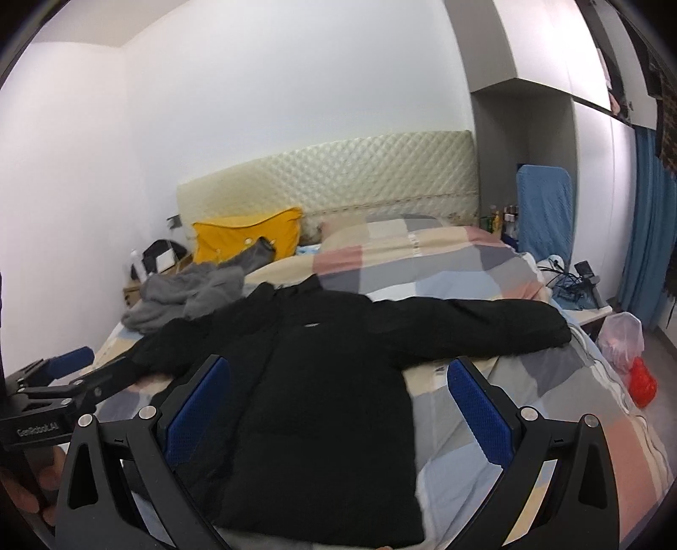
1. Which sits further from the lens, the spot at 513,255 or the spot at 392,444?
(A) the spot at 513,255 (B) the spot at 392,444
A
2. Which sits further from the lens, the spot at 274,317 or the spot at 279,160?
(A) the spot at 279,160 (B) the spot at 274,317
A
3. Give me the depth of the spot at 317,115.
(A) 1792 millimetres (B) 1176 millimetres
B
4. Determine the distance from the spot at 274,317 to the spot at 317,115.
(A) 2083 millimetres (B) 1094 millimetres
B
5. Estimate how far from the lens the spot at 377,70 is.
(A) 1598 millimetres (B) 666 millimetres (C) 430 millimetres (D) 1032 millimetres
D
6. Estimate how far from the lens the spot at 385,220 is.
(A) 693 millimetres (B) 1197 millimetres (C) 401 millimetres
B
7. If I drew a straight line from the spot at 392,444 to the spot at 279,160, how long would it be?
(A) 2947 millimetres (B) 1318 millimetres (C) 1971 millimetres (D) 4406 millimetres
B
